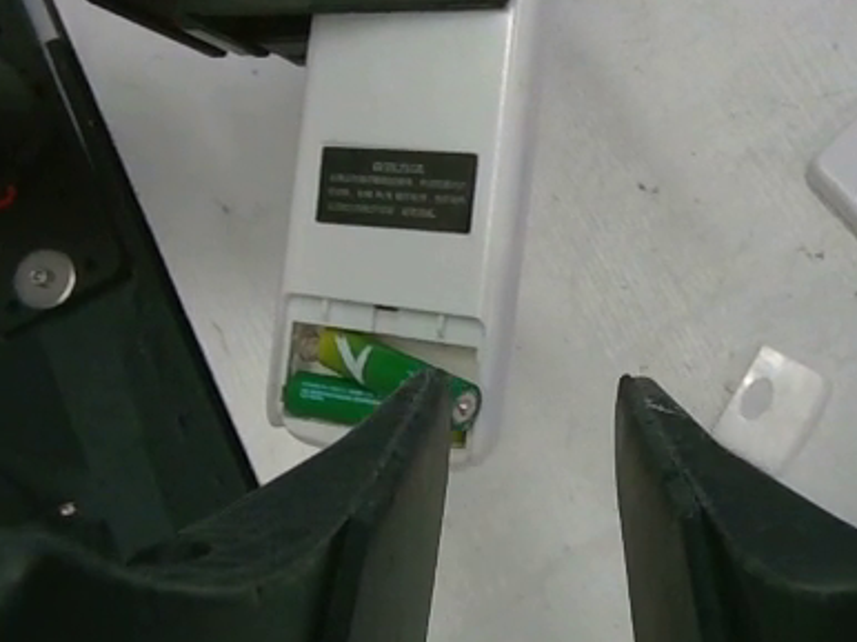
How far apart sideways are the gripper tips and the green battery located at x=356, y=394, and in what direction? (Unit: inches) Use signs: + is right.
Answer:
-1.5
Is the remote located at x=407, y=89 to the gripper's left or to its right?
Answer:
left
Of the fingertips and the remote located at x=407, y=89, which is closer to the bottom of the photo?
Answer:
the fingertips
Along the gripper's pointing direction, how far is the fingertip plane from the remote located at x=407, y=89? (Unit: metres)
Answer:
0.073
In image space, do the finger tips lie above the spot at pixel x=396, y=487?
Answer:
yes
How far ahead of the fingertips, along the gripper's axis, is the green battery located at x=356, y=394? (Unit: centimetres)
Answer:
2.3
